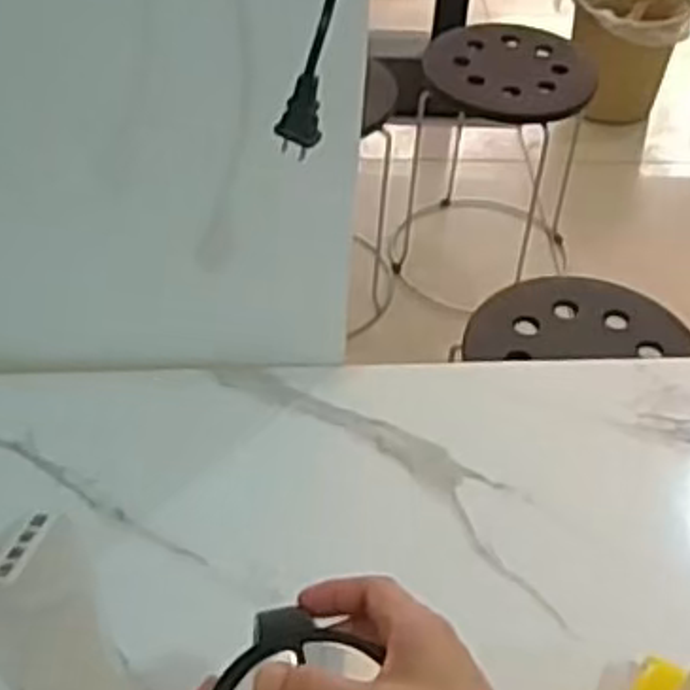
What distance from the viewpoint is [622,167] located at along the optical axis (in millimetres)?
2460

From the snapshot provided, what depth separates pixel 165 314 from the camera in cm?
81.1

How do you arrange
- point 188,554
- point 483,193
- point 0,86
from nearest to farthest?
point 0,86 < point 188,554 < point 483,193

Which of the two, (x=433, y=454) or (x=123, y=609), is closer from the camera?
(x=123, y=609)

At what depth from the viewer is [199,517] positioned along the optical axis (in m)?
0.799

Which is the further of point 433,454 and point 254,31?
point 433,454

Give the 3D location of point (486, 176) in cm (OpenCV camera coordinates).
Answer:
(29.2, -34.7, 217.6)

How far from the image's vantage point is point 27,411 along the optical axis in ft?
2.839

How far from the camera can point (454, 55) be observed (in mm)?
1797

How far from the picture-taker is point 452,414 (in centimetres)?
87.3

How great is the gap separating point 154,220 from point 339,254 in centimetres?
14.6

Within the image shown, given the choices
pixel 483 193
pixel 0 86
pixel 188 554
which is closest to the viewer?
pixel 0 86

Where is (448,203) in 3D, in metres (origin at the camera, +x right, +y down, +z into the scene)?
(0.217, -0.296, 2.199)

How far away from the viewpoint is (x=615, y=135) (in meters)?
2.417

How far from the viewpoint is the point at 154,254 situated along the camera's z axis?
2.574 feet

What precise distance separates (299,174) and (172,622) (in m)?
0.331

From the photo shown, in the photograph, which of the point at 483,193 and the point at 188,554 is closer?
the point at 188,554

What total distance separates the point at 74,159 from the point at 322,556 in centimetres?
33.6

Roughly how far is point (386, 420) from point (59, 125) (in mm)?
348

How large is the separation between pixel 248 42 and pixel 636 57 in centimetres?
178.8

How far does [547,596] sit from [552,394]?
186mm

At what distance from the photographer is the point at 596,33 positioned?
2.316 metres

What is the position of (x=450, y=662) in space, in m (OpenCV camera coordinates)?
(0.038, 0.114, 0.382)
